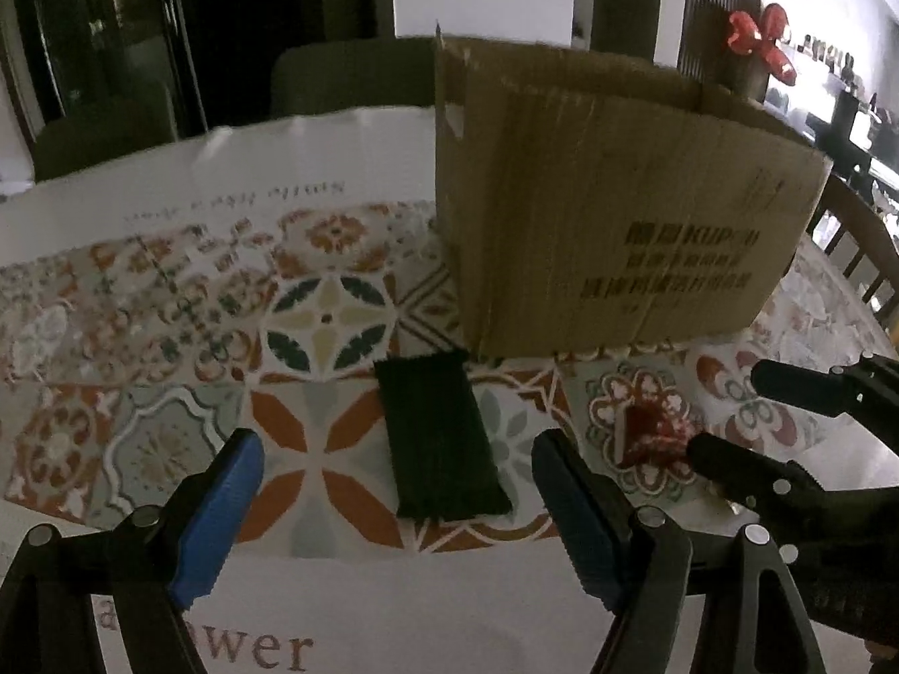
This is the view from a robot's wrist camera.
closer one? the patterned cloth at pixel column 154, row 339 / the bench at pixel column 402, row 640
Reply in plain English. The closer one is the bench.
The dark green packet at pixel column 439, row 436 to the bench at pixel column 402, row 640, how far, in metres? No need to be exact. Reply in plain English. approx 0.10 meters
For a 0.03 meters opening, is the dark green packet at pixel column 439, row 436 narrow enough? No.
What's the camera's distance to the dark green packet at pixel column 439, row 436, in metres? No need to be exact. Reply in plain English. 0.19 meters or so.
